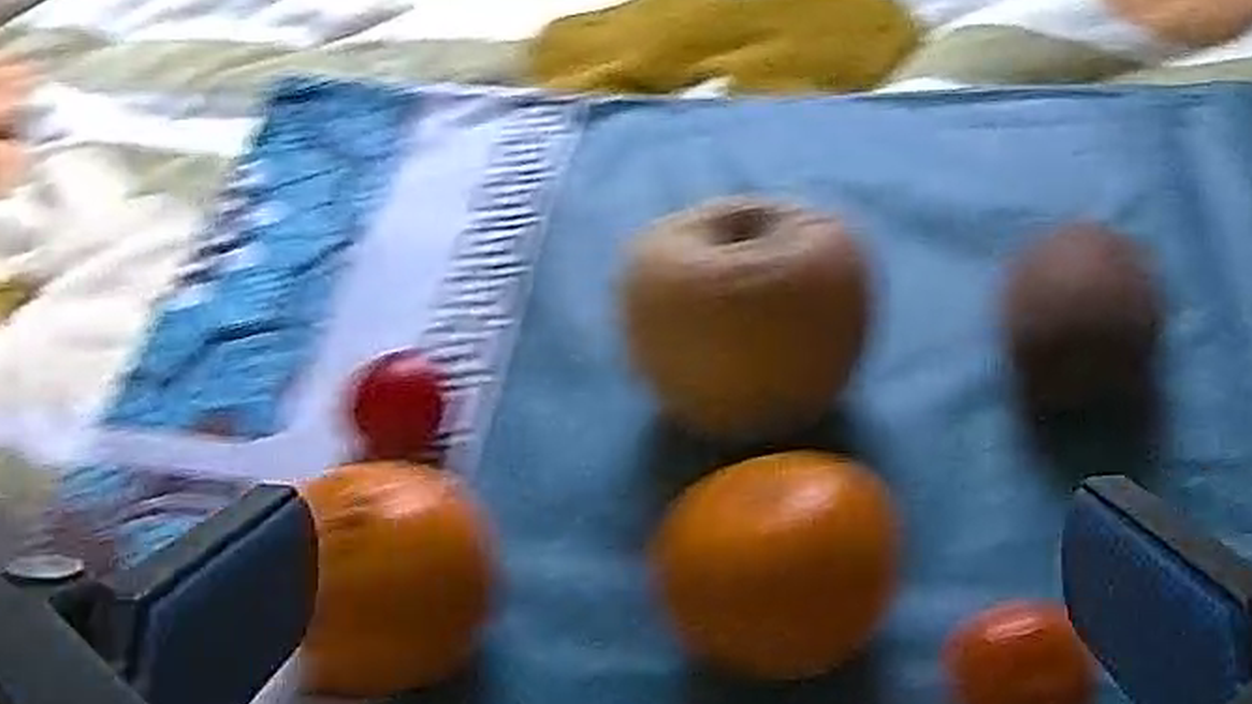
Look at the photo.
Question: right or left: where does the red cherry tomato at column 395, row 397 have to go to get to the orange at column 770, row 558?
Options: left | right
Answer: right

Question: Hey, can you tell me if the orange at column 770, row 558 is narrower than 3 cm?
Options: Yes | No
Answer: No

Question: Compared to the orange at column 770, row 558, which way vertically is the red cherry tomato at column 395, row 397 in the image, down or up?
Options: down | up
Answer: up

